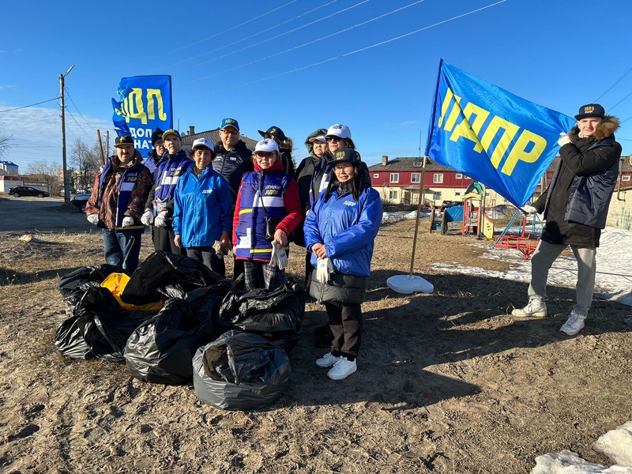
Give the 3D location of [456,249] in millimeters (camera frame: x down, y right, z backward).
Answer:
(317, 3631, -9883)

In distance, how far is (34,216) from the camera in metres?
17.4

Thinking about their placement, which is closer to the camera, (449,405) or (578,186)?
(449,405)

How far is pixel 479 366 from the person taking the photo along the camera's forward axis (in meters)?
3.11

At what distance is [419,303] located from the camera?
4539 millimetres

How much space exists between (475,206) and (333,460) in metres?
15.2

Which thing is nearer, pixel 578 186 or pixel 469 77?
pixel 578 186

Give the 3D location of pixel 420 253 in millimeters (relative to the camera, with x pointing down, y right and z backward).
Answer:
(377, 2434, -8875)

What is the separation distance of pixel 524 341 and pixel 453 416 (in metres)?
1.58

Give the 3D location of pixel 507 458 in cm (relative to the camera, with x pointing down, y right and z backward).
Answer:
(119, 103, -205)

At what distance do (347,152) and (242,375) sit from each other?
1.66 metres

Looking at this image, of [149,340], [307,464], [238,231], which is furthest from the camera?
[238,231]

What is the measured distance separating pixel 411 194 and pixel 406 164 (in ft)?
27.5

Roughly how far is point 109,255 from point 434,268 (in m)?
5.23

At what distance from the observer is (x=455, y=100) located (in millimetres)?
4664

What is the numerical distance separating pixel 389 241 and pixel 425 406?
880 cm

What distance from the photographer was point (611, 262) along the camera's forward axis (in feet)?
27.3

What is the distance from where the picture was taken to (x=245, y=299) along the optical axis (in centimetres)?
293

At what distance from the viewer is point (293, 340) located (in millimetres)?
2951

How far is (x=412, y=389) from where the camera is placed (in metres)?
2.73

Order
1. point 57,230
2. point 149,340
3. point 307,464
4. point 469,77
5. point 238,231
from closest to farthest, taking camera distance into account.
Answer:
point 307,464
point 149,340
point 238,231
point 469,77
point 57,230

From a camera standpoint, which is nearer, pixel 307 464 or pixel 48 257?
pixel 307 464

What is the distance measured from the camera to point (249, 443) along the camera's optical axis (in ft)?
6.91
